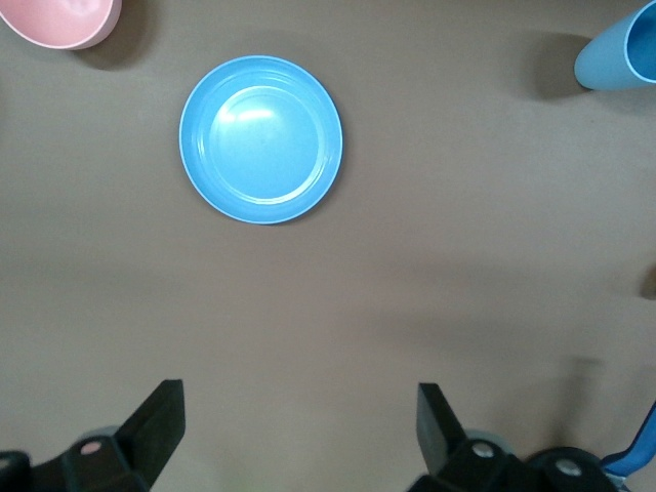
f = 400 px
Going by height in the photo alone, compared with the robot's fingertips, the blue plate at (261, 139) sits higher.
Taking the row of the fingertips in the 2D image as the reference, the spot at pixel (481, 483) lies below it.
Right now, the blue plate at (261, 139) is 39.0 cm from the gripper tips.
